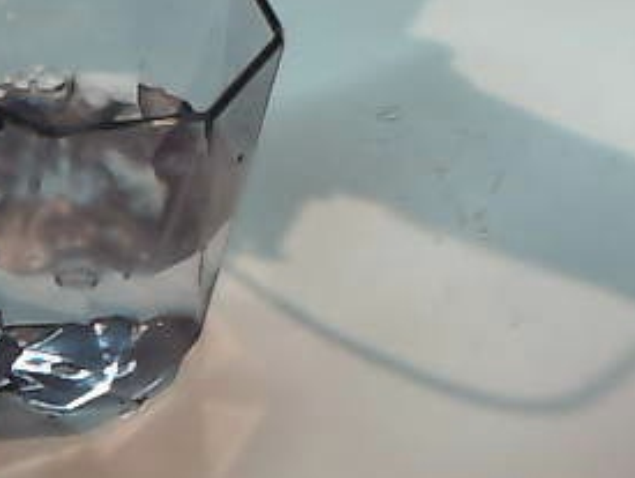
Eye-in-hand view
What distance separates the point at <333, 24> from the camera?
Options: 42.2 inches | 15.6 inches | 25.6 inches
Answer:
15.6 inches
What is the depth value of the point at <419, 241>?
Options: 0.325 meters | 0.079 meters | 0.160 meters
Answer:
0.325 meters
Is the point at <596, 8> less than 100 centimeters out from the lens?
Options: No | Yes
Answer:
Yes
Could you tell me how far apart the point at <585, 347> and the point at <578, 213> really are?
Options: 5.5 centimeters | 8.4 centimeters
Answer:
5.5 centimeters
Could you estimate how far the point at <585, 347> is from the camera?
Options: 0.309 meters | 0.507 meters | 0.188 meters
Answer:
0.309 meters
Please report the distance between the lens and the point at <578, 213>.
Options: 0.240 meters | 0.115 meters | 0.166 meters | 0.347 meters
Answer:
0.347 meters
